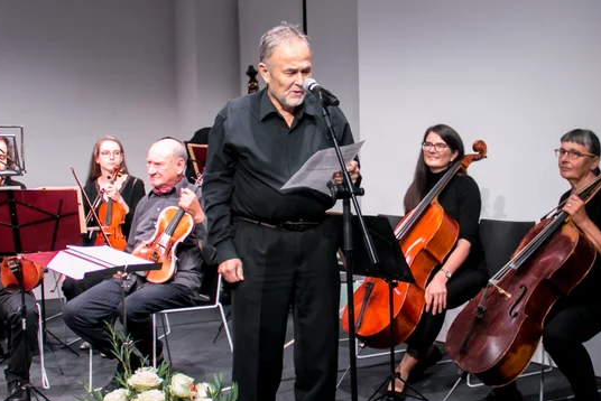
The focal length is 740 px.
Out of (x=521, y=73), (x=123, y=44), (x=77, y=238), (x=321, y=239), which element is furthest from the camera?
(x=123, y=44)

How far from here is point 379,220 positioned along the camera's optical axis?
2882 mm

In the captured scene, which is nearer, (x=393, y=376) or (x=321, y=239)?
(x=321, y=239)

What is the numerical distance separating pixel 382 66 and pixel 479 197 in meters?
1.77

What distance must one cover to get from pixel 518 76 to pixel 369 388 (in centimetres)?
201

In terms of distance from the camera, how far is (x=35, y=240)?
3.23m

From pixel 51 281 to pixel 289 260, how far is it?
4926 millimetres

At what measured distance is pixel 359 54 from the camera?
17.6 feet

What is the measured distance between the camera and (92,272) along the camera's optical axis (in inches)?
106

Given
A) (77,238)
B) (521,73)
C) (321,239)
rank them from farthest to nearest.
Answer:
(521,73) → (77,238) → (321,239)

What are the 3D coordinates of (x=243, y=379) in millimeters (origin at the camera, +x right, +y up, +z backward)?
(-211, -667, -2739)

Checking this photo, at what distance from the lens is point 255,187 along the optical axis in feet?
8.72

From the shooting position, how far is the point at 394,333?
11.0 ft

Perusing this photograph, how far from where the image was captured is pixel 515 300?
10.1 feet

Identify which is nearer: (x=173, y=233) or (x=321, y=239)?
(x=321, y=239)

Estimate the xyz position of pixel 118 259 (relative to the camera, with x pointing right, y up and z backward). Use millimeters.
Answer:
(-721, -233, -2913)

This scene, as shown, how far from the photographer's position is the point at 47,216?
3.24 meters

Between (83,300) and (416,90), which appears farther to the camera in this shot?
(416,90)

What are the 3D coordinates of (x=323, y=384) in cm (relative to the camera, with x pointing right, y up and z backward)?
(9, -70, -279)

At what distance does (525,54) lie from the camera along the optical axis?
4.31 meters

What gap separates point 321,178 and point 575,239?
1248 mm

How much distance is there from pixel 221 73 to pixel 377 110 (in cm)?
274

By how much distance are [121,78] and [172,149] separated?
3.83 m
